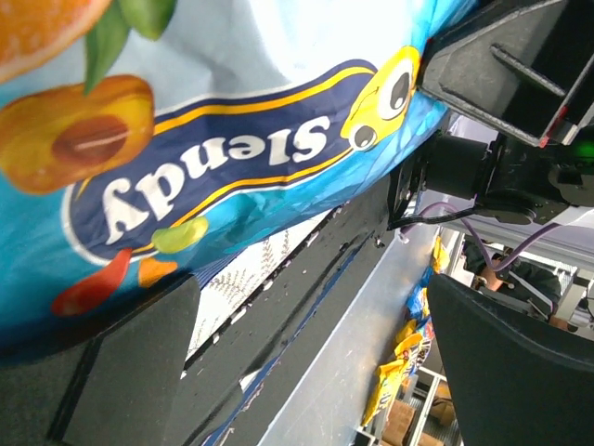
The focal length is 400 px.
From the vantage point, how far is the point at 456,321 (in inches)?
4.54

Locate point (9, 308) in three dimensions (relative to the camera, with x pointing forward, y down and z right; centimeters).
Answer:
(7.9, 1.6, -5.5)

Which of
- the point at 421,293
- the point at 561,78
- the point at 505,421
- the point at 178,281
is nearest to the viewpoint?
the point at 505,421

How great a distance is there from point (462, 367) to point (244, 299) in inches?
4.52

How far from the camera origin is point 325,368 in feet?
1.175

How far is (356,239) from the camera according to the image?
32.9 cm

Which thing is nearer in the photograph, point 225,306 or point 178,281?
point 178,281

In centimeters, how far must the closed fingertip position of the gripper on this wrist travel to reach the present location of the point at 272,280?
7.4

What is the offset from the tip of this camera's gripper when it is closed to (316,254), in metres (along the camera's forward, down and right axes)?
(0.115, 0.000, 0.007)

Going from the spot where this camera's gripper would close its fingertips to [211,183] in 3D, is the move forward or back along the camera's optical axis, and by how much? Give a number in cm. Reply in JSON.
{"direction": "back", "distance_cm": 4.9}

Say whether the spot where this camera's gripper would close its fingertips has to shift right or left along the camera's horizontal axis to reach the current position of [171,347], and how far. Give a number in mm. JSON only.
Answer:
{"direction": "left", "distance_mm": 44}

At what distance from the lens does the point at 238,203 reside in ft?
0.367

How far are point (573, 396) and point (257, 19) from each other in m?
0.086

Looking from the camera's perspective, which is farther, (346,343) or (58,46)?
(346,343)

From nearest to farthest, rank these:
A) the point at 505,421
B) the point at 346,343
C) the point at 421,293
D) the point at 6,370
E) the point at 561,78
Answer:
the point at 6,370 → the point at 505,421 → the point at 561,78 → the point at 346,343 → the point at 421,293

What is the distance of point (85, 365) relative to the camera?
0.258 feet

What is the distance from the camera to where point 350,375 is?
1.511ft

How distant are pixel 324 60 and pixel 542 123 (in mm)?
126

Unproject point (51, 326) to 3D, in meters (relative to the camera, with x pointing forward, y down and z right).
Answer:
(0.089, 0.022, -0.053)

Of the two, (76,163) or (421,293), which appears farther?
(421,293)

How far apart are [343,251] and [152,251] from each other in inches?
8.75

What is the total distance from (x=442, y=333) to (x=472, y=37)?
100mm

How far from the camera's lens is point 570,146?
10.60 inches

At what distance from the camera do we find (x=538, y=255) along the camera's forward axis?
74.2cm

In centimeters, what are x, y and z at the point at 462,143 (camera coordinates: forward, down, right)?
(40.0, -8.1, 17.0)

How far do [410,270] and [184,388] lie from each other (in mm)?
504

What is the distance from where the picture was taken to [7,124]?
6.3cm
